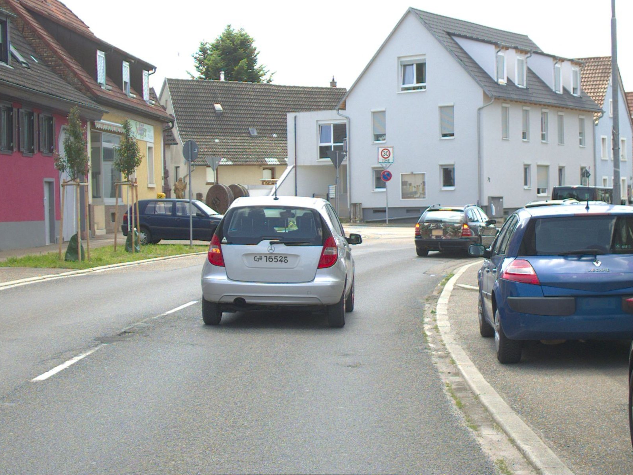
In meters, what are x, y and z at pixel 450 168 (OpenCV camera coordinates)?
(7.01, -3.58, 70.89)

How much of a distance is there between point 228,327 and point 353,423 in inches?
272

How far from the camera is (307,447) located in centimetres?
869

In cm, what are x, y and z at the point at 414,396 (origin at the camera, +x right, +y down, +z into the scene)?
(78, 125, 1082)

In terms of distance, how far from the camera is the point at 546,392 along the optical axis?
1077 cm

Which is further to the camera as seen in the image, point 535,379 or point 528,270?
point 528,270

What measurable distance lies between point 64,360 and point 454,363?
147 inches

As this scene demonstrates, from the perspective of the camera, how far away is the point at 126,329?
52.7 feet

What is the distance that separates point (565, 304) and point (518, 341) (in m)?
0.61

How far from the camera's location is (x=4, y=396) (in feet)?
34.4

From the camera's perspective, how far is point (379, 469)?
7.96 meters

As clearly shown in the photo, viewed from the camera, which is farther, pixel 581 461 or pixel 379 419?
pixel 379 419

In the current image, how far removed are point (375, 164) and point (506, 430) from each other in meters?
65.0

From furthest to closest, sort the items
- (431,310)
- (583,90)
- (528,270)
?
(583,90)
(431,310)
(528,270)

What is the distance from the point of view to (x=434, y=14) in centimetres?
7196

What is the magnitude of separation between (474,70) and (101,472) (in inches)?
2501

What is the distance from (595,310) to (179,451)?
4.81 meters

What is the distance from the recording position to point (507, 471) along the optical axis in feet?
26.0

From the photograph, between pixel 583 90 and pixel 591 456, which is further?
pixel 583 90

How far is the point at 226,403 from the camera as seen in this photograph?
10.4m

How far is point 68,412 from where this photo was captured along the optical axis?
9.76m

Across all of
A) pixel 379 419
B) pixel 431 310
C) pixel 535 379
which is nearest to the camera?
pixel 379 419

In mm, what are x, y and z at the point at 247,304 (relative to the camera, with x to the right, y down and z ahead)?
(-818, 793, 16030)
